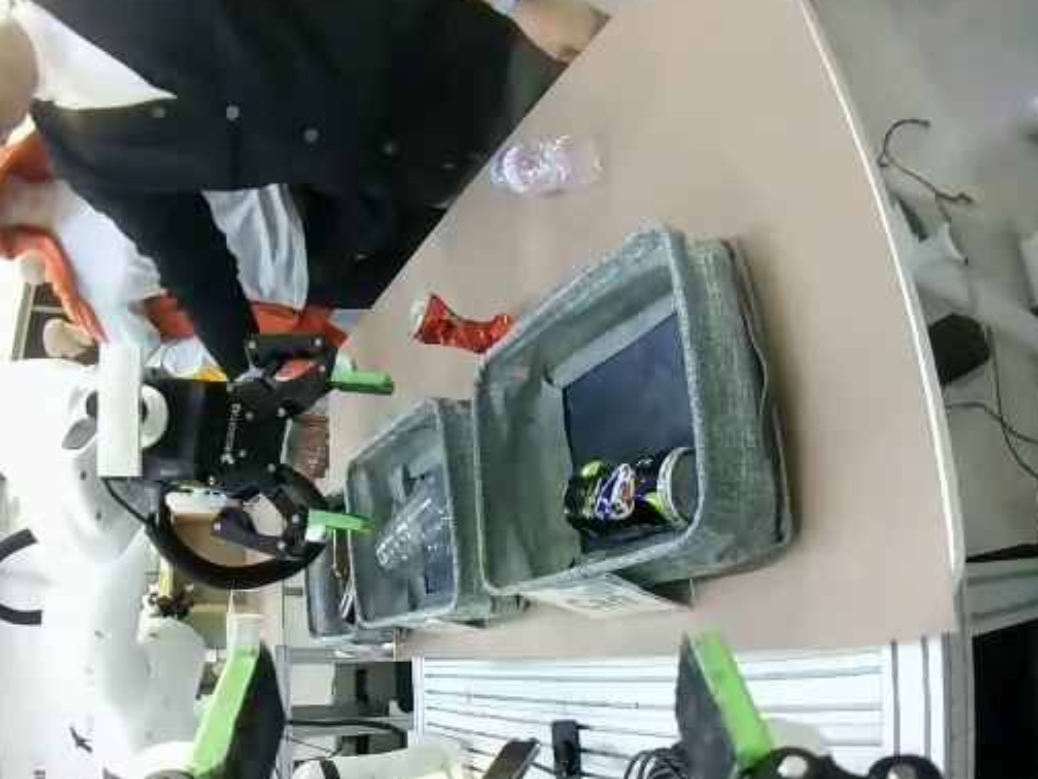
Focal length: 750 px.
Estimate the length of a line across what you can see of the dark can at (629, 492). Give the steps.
Actual size ≈ 4.6 cm
Opposite edges: (628, 462), (632, 525)
Size in pixels = √((632 - 628)² + (525 - 462)²) = 63 px
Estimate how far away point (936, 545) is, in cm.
34.8
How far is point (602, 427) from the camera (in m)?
0.631
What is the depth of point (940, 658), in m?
0.390
